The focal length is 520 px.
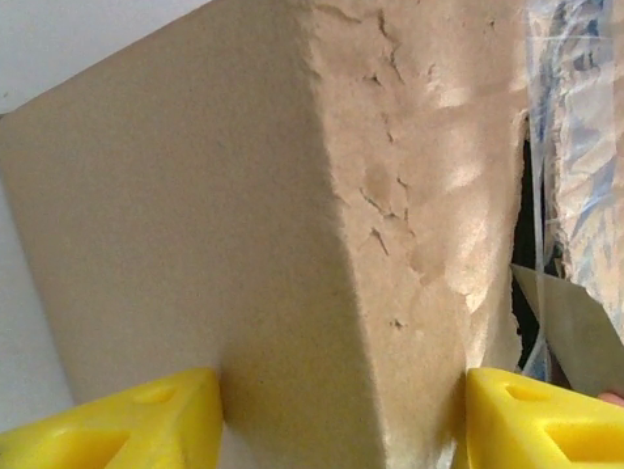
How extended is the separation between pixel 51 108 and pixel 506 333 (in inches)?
4.43

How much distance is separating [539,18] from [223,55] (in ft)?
0.229

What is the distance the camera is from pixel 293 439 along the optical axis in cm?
8.5

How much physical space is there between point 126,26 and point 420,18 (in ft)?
0.523

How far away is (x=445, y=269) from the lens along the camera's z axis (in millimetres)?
83

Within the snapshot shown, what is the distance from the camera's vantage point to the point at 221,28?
7.0 cm

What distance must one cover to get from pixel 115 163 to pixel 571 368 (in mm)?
104

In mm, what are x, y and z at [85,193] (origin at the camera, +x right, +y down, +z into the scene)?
(-52, -10, 120)

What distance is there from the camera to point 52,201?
138 millimetres

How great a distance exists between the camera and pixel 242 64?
0.069 m

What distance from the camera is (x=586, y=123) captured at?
0.370 ft

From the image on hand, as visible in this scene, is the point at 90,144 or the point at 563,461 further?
the point at 90,144

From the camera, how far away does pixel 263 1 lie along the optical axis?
0.063 m

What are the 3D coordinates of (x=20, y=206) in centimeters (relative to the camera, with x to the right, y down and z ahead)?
(-9.1, -0.9, 16.2)

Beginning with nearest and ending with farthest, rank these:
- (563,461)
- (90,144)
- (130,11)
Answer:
1. (563,461)
2. (90,144)
3. (130,11)

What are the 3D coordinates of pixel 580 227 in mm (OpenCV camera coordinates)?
(60, -2, 113)

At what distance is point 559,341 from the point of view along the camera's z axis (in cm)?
10.8

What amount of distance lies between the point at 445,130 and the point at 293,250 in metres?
0.032

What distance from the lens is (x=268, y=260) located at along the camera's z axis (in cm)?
7.7

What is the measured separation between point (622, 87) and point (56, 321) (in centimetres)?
17.7

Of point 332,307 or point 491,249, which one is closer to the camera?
point 332,307

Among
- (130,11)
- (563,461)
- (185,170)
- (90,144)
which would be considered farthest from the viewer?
(130,11)

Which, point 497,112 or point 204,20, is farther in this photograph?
point 497,112
